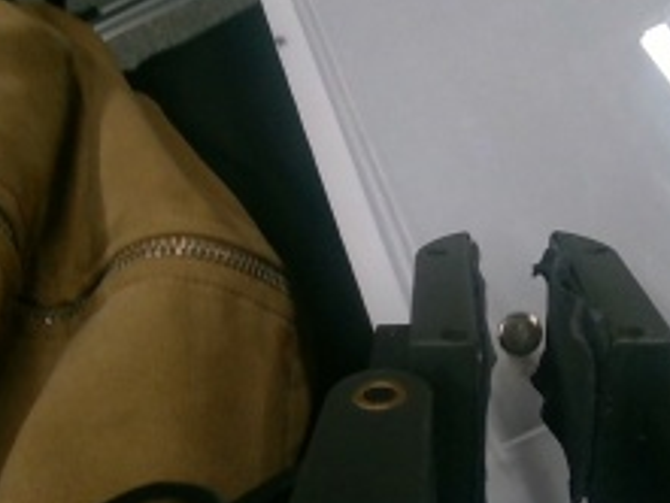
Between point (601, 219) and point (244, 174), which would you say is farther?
point (244, 174)

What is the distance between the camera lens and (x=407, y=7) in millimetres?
215

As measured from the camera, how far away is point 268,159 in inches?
12.78

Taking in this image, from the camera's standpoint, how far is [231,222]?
262 millimetres

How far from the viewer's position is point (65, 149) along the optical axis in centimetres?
27.8

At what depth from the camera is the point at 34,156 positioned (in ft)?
0.840

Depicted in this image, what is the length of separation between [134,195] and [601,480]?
21.9 cm

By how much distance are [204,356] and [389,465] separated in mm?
170

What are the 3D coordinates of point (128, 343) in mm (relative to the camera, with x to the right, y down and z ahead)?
(-63, 29, 222)

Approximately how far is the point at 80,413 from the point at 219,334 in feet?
0.153

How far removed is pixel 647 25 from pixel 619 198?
0.058 metres

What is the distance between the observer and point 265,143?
1.083 ft

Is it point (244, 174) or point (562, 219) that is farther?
point (244, 174)

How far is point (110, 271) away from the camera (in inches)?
9.78

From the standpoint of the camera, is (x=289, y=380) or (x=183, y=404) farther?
(x=289, y=380)

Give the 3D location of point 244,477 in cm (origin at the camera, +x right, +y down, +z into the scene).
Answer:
(-2.7, 7.1, 21.5)

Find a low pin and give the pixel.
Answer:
(516,334)

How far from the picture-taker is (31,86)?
268 mm
